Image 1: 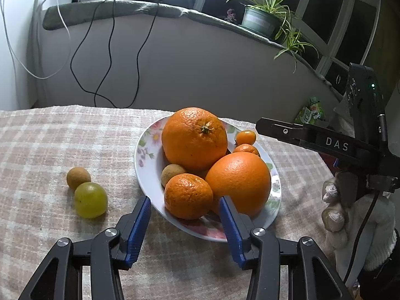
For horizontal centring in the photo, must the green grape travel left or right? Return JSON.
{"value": "right"}
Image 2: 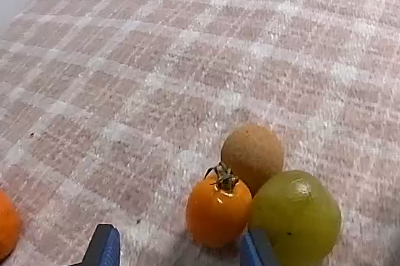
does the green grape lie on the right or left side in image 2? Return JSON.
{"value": "right"}
